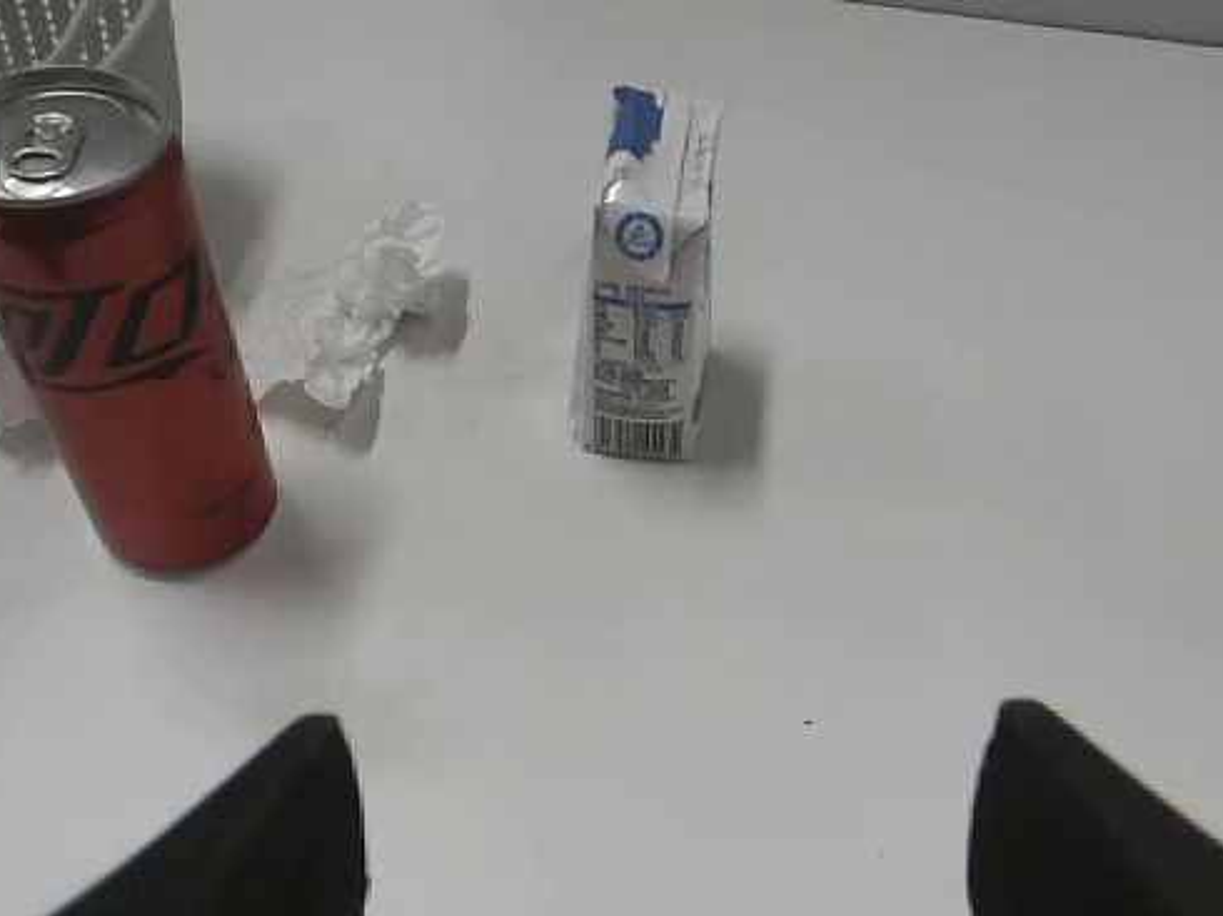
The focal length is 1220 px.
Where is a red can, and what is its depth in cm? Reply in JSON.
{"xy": [61, 163], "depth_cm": 27.7}
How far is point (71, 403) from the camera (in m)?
0.32
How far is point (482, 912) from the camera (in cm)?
31.9
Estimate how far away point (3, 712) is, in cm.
34.3
